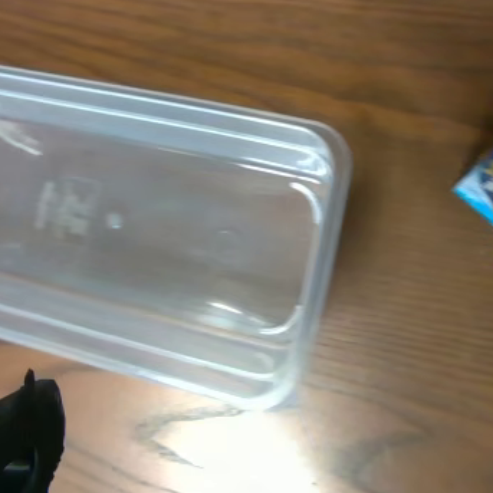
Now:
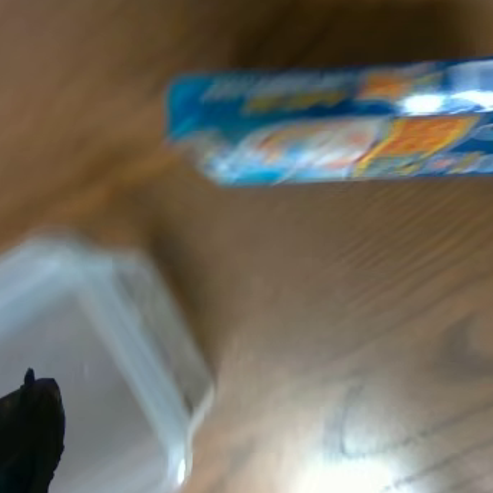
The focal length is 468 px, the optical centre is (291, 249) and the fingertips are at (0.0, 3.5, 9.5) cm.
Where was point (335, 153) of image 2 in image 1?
out of view
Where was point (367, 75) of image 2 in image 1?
out of view
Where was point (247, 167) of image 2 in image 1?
out of view
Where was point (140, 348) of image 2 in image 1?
[320, 273]
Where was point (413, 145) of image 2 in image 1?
out of view
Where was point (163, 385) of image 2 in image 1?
[314, 309]
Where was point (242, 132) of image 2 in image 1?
out of view
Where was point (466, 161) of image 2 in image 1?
out of view
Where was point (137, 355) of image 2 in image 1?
[314, 277]
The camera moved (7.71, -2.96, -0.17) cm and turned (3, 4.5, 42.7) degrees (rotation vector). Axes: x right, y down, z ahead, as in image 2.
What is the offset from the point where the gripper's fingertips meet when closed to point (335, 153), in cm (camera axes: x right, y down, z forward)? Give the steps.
Same point in image 1: out of view, so can't triangulate
Depth by eye ≈ 23.9 cm
Right of the camera = (x - centre x) · depth / focal length = (335 - 291) · 23.9 / 468 = 2.2 cm
Down from the camera = (y - centre y) · depth / focal length = (153 - 249) · 23.9 / 468 = -4.9 cm
Offset = (right, down, depth) - fingertips = (2.2, -4.9, 23.9) - (0.0, 3.5, 9.5) = (2.2, -8.4, 14.4) cm
If I closed now, would that point be between the fingertips? no
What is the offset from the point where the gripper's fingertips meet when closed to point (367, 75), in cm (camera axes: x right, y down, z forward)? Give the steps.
Same point in image 1: out of view, so can't triangulate
Depth by eye ≈ 19.0 cm
Right of the camera = (x - centre x) · depth / focal length = (367 - 291) · 19.0 / 468 = 3.1 cm
Down from the camera = (y - centre y) · depth / focal length = (75 - 249) · 19.0 / 468 = -7.1 cm
Offset = (right, down, depth) - fingertips = (3.1, -7.1, 19.0) - (0.0, 3.5, 9.5) = (3.1, -10.6, 9.5) cm
If I closed now, would that point be between the fingertips? no
